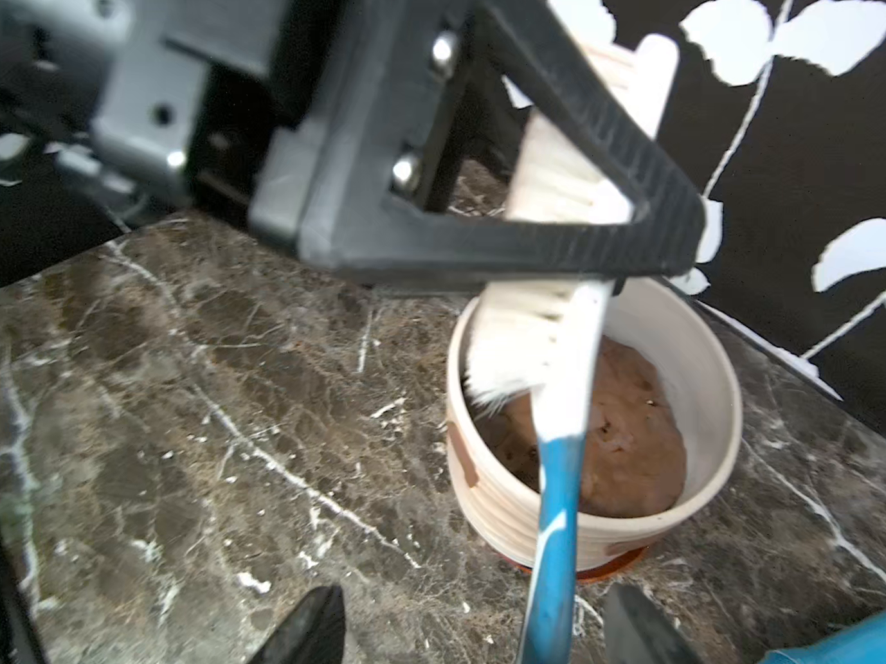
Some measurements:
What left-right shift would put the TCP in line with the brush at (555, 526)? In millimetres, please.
right by 20
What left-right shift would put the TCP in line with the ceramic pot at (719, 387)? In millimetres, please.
right by 177
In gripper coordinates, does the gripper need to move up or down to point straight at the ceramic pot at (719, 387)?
down
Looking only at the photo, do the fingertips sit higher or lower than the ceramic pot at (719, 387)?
Lower
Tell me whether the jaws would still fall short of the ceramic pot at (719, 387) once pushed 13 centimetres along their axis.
Yes
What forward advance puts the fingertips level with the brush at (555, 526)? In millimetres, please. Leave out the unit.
14
